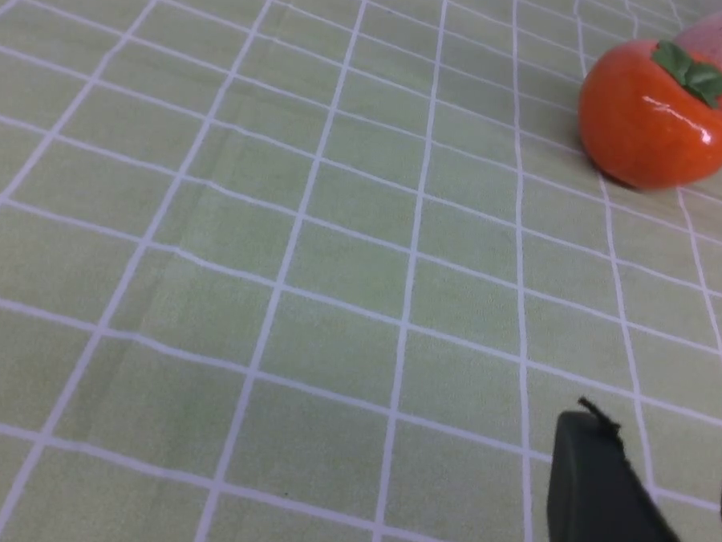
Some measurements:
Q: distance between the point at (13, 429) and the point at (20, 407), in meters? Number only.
0.006
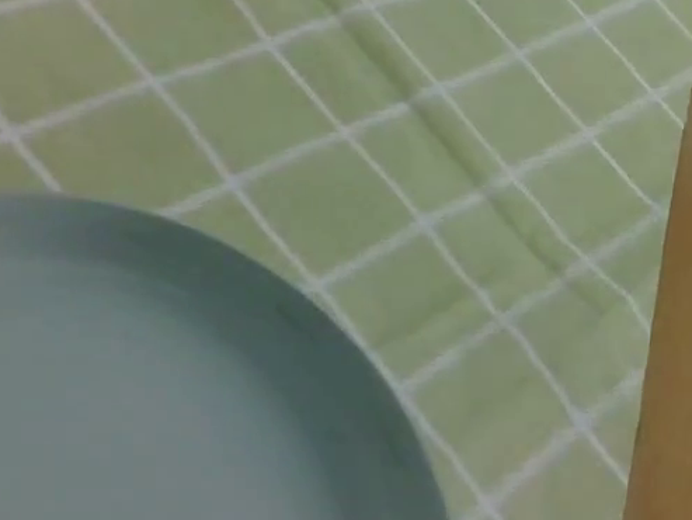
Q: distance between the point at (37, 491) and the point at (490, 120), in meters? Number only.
0.209
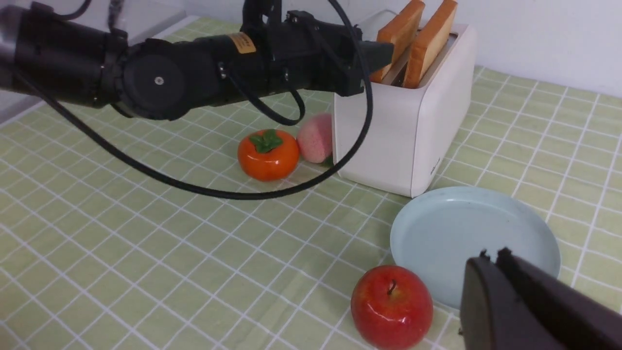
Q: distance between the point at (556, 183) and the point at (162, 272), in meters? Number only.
0.533
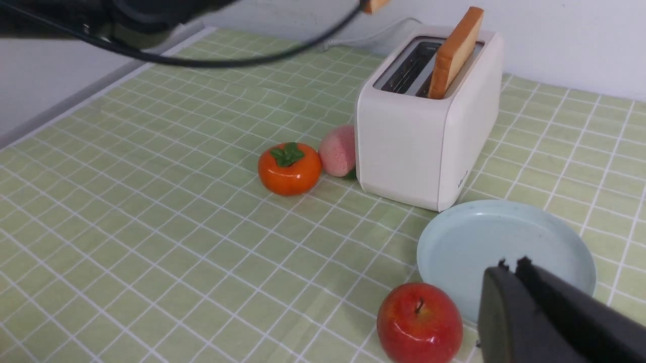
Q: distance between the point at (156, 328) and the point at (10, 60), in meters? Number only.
0.680
